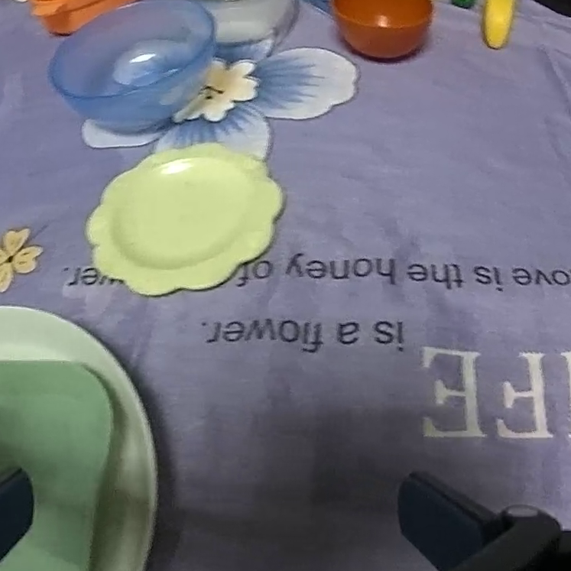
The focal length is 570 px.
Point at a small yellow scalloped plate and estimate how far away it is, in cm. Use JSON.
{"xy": [186, 225], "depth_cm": 27.5}
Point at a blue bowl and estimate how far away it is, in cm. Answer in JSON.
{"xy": [136, 60], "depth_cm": 36.7}
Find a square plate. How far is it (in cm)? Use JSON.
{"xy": [10, 431], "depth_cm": 23.0}
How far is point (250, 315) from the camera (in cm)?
24.6
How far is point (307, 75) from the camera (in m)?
0.324
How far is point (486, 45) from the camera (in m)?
0.315
